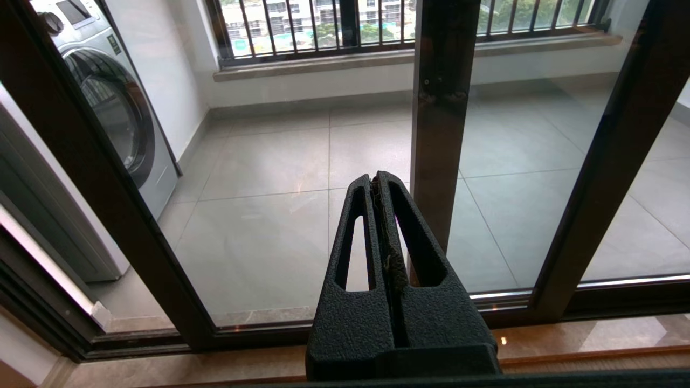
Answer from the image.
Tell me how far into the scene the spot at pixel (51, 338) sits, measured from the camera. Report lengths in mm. 900 millimeters
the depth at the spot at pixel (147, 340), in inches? 39.7 inches
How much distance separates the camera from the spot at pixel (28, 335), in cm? 86.3 centimeters
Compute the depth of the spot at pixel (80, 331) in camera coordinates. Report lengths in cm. 96.6 centimeters
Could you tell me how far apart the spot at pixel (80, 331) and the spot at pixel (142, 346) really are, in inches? 6.5 inches
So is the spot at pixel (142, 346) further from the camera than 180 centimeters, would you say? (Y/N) N
